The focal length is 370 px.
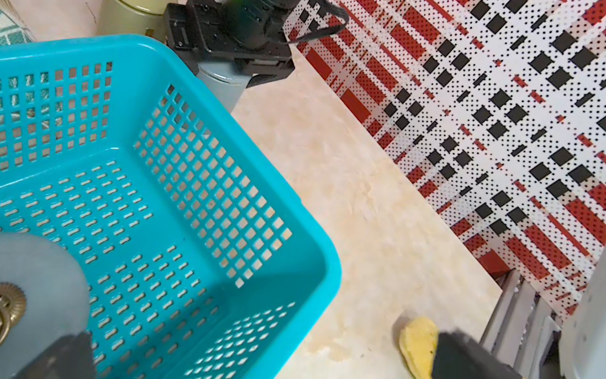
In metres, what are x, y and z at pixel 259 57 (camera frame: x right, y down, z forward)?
(-0.043, -0.122, 0.354)

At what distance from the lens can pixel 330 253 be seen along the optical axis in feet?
0.96

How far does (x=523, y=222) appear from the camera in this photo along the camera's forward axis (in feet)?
2.10

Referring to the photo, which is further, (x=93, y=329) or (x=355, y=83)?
(x=355, y=83)

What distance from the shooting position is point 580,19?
0.52 m

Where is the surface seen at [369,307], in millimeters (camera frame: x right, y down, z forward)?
(69, 118, 435)

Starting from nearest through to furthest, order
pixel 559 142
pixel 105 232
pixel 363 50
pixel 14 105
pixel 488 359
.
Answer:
pixel 488 359
pixel 14 105
pixel 105 232
pixel 559 142
pixel 363 50

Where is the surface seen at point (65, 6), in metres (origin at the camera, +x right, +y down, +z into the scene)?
(-0.303, -0.216, 0.421)

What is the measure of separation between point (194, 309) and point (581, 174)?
55.9 centimetres

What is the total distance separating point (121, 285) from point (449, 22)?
589 millimetres

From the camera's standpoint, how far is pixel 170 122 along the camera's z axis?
0.33m

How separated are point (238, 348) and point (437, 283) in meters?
0.35

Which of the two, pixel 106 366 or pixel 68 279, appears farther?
pixel 106 366

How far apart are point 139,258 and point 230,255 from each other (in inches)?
3.07

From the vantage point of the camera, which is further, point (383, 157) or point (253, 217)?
point (383, 157)

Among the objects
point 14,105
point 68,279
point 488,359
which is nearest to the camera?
point 488,359

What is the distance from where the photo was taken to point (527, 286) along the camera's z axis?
25.74 inches

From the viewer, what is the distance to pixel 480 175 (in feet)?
2.14

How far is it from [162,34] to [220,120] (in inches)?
6.68

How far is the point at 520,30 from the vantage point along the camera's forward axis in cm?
56.0

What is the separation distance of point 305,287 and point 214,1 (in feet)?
0.86

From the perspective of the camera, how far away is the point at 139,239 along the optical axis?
1.056 ft

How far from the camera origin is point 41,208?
0.29 metres
